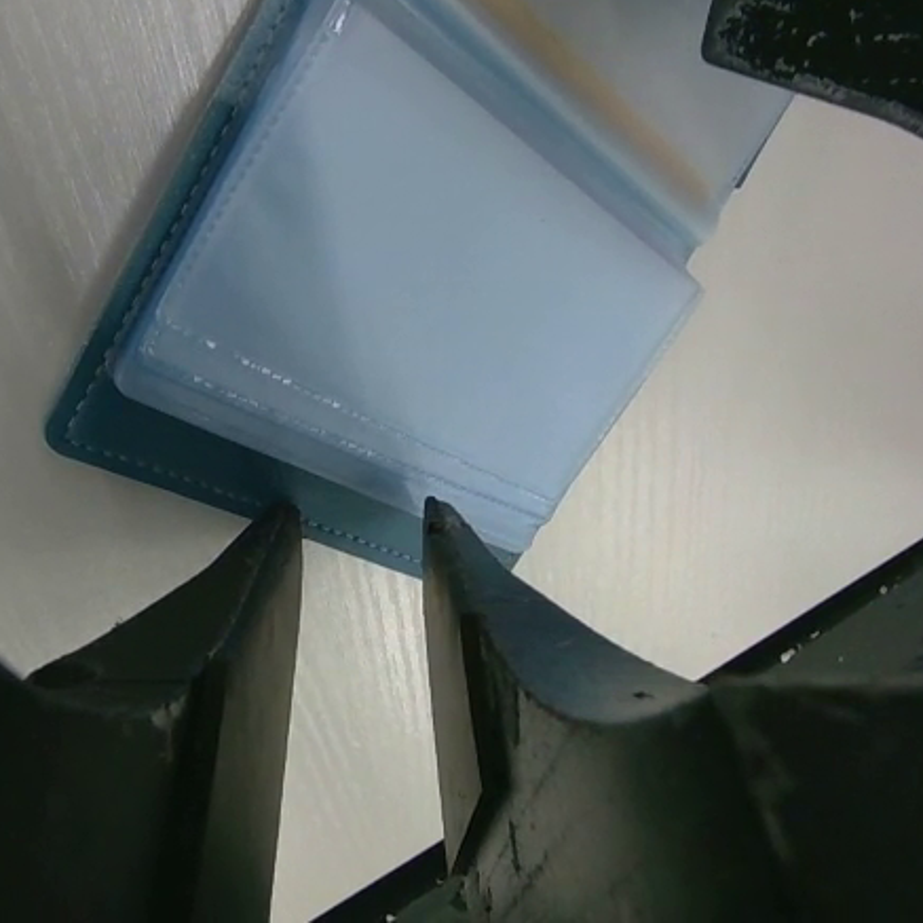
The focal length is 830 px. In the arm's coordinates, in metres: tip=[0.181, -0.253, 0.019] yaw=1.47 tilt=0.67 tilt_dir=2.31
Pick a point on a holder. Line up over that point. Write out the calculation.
Holder: at (155, 417)
Where the gripper would land: (348, 514)
Gap right in the image ≈ -0.033 m
Gap up in the image ≈ 0.026 m
Image right, in the arm's axes = (cos(yaw), sin(yaw)) = (cos(1.47), sin(1.47)) = (0.101, 0.995)
Image up, in the arm's axes = (-sin(yaw), cos(yaw)) = (-0.995, 0.101)
Move = gap right × image right + gap up × image up = -0.033 × (0.101, 0.995) + 0.026 × (-0.995, 0.101) = (-0.029, -0.030) m
Goal = tip + move = (0.181, -0.253) + (-0.029, -0.030) = (0.152, -0.283) m
Length of the move = √((-0.029)² + (-0.030)²) = 0.042 m
Already lined up (within 0.02 m)? 0.042 ≥ 0.02, so no
